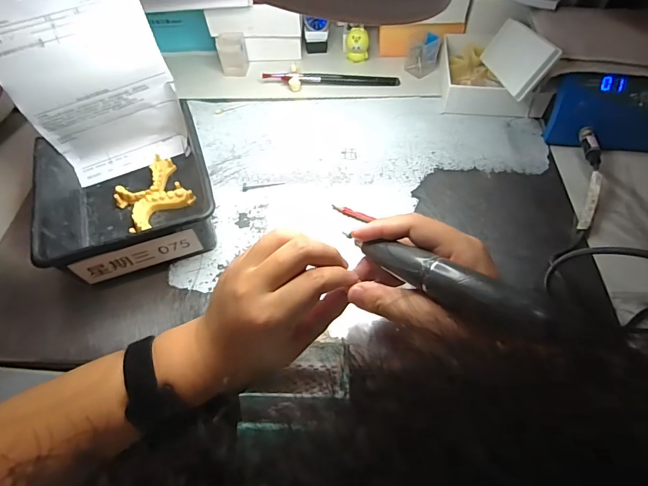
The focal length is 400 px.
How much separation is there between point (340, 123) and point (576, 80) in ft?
0.90

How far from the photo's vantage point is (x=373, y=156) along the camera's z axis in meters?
0.48

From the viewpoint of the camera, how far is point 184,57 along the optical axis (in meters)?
0.60

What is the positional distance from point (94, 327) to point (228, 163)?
0.763 feet

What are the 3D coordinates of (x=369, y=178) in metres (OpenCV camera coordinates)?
(0.053, -0.076, 0.464)

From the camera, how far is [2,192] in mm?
516

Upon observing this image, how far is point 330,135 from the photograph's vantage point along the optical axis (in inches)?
19.81

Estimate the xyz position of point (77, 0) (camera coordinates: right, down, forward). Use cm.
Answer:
(-23.2, -22.8, 37.2)

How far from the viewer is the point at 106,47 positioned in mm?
391

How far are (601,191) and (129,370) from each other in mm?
481

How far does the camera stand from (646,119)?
449 mm

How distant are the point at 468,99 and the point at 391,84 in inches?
4.52

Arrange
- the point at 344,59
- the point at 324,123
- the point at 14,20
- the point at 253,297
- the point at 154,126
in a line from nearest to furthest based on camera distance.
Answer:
the point at 253,297, the point at 14,20, the point at 154,126, the point at 324,123, the point at 344,59

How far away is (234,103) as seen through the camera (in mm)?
555

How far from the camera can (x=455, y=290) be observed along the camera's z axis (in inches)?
9.63

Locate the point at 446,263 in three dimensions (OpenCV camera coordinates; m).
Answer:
(0.080, 0.014, 0.257)

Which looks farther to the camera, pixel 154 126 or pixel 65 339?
pixel 154 126

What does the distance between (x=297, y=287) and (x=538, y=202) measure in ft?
1.04

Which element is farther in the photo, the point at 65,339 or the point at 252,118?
the point at 252,118

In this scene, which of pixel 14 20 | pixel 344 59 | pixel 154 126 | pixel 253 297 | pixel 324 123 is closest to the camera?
pixel 253 297

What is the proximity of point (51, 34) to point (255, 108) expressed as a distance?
0.771 ft

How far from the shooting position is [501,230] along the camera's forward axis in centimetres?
41.6

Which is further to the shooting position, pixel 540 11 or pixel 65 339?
pixel 540 11
